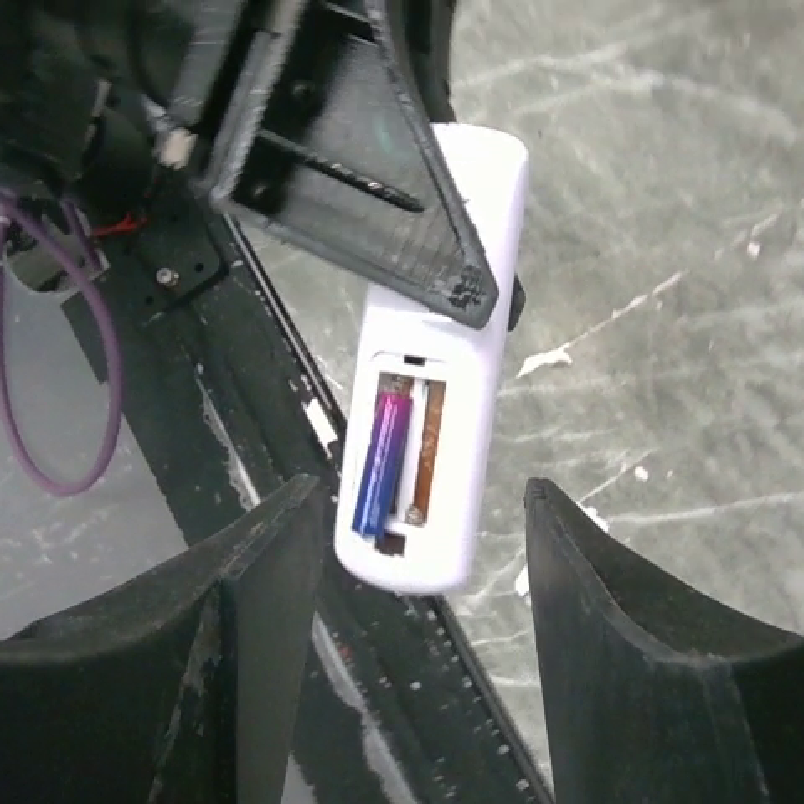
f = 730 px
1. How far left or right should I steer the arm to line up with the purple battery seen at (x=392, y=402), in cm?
left 1.1 cm
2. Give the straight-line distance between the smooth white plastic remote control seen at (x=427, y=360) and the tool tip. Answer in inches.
2.8 in
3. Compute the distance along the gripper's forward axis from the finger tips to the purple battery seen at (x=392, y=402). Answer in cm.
5.6 cm
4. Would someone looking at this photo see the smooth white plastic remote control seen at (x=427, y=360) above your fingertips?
yes
